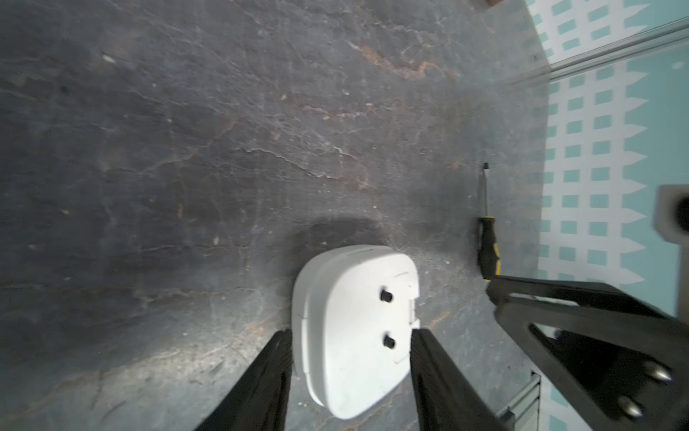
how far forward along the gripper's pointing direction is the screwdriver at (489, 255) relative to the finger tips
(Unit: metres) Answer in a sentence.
The gripper's remaining advance to be level with the screwdriver at (489, 255) is 0.20 metres.

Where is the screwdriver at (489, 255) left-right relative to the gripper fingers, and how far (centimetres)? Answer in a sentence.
To line the gripper up with the screwdriver at (489, 255), it needs to move 19 centimetres right.

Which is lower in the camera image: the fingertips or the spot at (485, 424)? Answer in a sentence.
In the camera image, the spot at (485, 424) appears lower than the fingertips.

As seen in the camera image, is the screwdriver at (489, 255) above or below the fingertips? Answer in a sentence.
In the camera image, the screwdriver at (489, 255) is above the fingertips.

